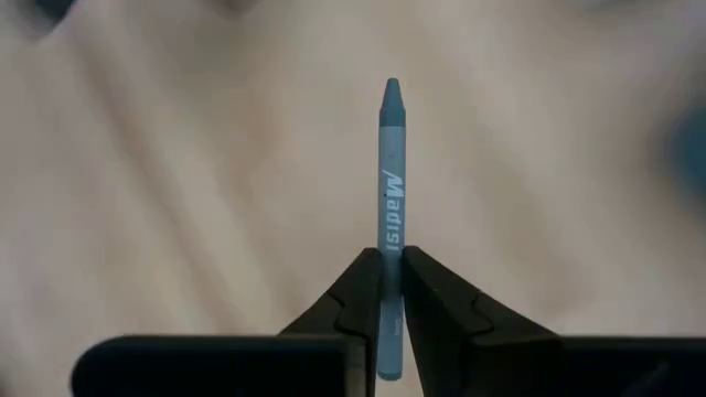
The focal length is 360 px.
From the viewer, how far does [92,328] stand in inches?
10.18

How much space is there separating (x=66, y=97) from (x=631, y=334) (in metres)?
0.447

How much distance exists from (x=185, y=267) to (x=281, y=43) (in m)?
0.180

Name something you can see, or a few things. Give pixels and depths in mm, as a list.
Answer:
- grey-blue crayon [389,165]: 105 mm

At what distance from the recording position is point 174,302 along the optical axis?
0.845 feet

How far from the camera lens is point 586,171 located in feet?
0.831

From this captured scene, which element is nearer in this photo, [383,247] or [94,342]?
[383,247]

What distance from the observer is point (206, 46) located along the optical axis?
10.57 inches

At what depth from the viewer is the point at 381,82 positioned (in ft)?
0.859

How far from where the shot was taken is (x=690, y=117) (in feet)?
0.828

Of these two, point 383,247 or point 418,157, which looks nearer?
point 383,247

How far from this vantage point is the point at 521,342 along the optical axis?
43mm

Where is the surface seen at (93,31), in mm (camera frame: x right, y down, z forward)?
(-202, -130, 272)

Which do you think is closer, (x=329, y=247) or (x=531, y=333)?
(x=531, y=333)

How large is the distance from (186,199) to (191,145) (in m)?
0.040

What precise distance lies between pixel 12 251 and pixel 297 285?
0.215 meters

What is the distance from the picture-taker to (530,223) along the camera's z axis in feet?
0.828

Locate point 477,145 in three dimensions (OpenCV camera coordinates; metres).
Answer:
(0.088, -0.040, 0.257)
